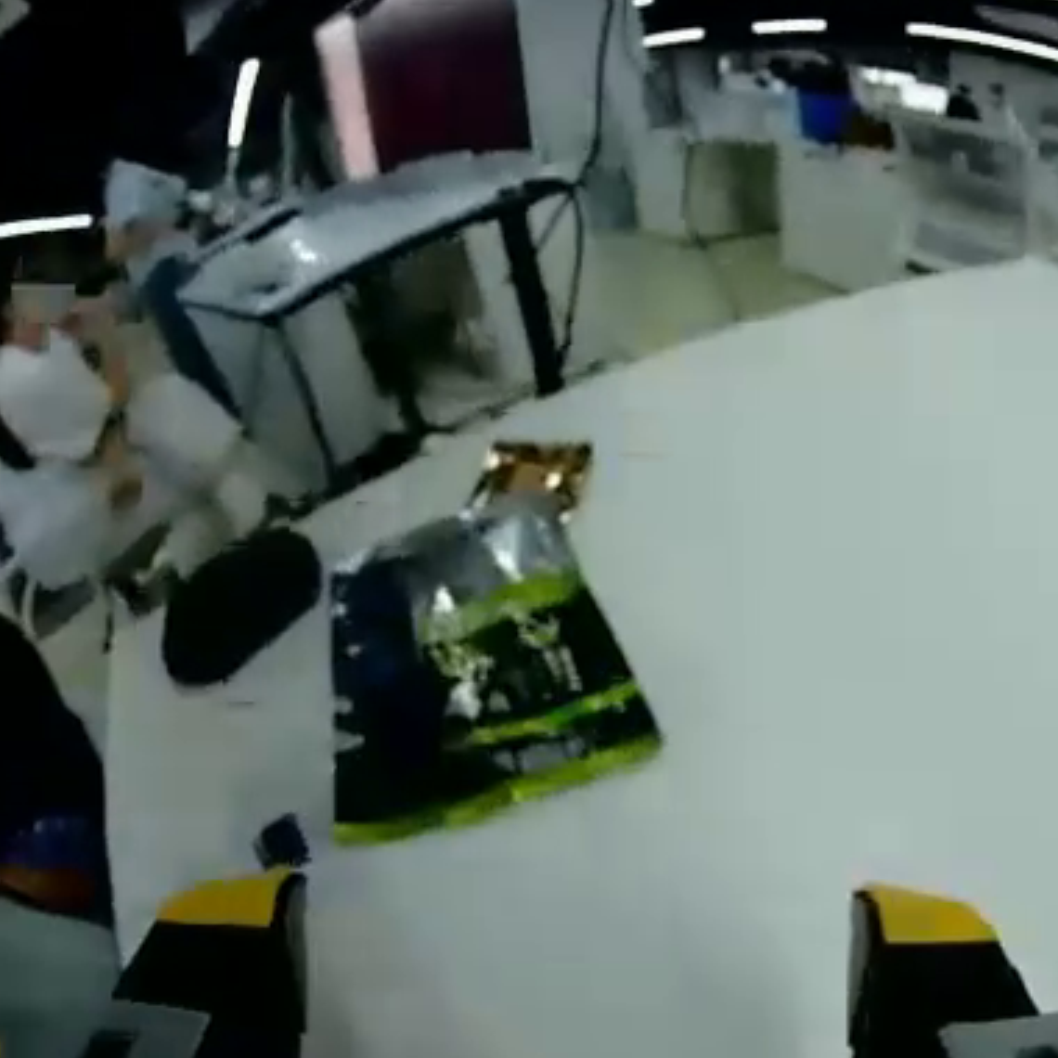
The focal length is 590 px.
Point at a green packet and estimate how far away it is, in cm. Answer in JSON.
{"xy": [488, 689], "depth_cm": 21.6}
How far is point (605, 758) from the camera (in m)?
0.190
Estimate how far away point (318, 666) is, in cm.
24.4
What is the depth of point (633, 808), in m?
0.181
